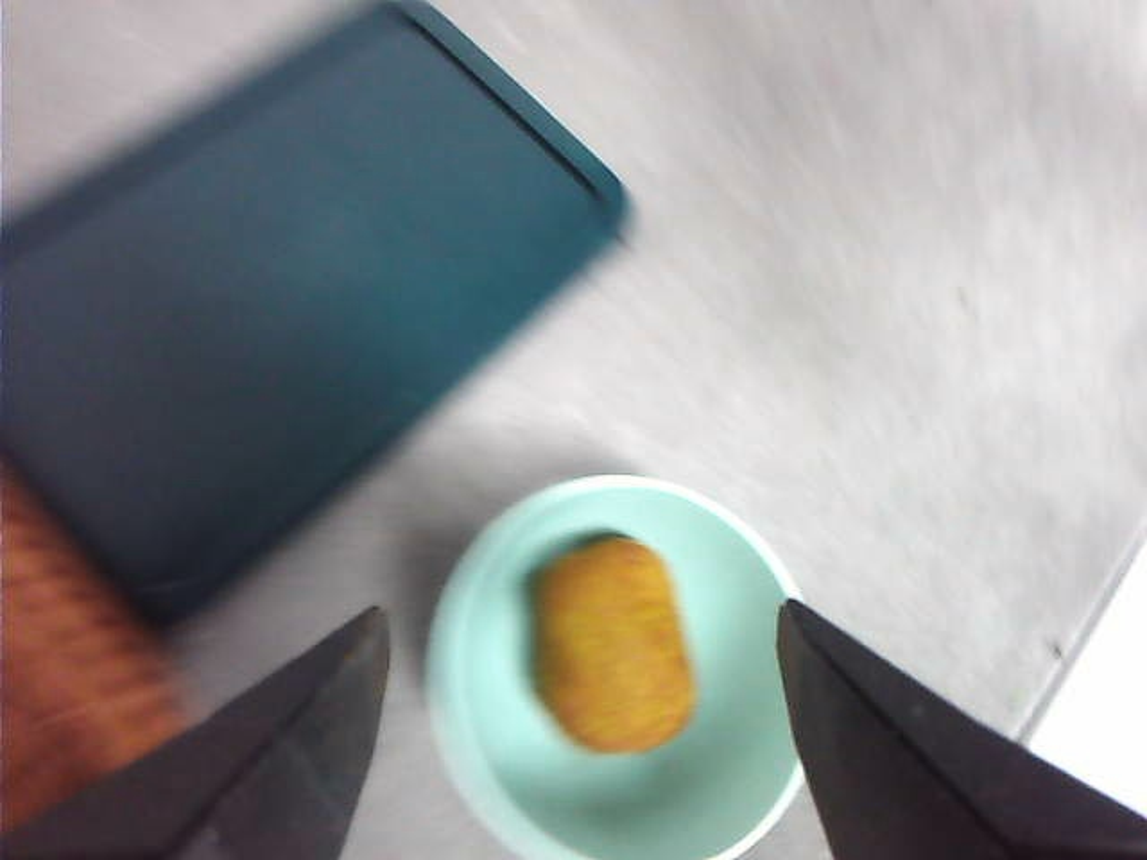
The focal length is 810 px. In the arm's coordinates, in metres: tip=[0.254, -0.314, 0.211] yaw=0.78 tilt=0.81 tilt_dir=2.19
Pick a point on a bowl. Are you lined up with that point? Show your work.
Bowl: at (719, 791)
Where the gripper would land if lowered straight down: (509, 731)
Offset right in the picture ≈ 0.069 m
Offset up in the picture ≈ -0.019 m
Picture right, in the arm's axes = (cos(yaw), sin(yaw)) = (cos(0.78), sin(0.78)) = (0.711, 0.703)
Picture up, in the arm's axes = (-sin(yaw), cos(yaw)) = (-0.703, 0.711)
Move = offset right * picture right + offset up * picture up = 0.069 * (0.711, 0.703) + (-0.019) * (-0.703, 0.711) = (0.062, 0.035) m
New position = tip + move = (0.254, -0.314) + (0.062, 0.035) = (0.316, -0.279) m
Length of the move = sqrt(0.062^2 + 0.035^2) = 0.071 m
Lined up (within 0.02 m)? 0.071 >= 0.02, so no
